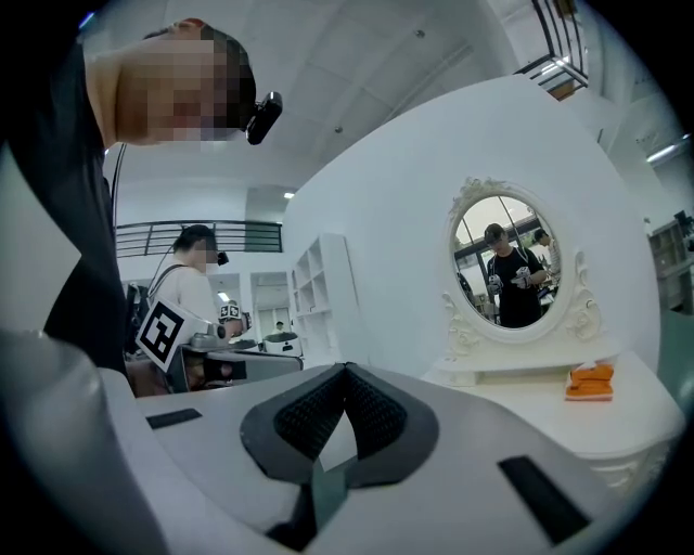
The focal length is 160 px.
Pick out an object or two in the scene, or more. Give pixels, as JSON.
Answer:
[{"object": "table", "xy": [521, 396]}]

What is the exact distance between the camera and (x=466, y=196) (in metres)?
0.61
